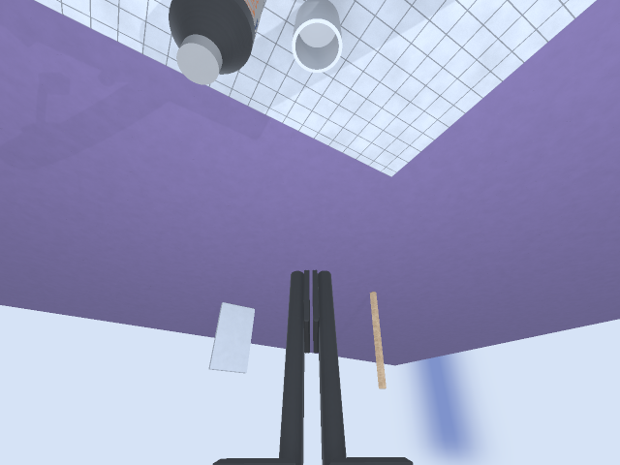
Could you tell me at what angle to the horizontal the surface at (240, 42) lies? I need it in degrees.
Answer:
Approx. 58°.
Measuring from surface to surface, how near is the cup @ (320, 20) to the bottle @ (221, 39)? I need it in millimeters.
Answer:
Approx. 35 mm.
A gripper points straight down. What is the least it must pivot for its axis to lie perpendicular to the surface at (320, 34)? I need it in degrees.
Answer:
Approx. 0°.
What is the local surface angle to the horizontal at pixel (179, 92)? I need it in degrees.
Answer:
Approx. 0°.
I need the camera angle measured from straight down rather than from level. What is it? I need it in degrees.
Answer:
Approx. 56°.
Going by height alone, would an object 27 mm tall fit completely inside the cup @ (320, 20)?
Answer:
Yes.
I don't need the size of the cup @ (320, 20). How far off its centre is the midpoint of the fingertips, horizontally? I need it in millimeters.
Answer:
Approx. 55 mm.
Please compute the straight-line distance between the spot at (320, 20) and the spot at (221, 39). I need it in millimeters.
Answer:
Approx. 113 mm.
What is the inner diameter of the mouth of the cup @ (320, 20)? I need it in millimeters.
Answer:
Approx. 45 mm.
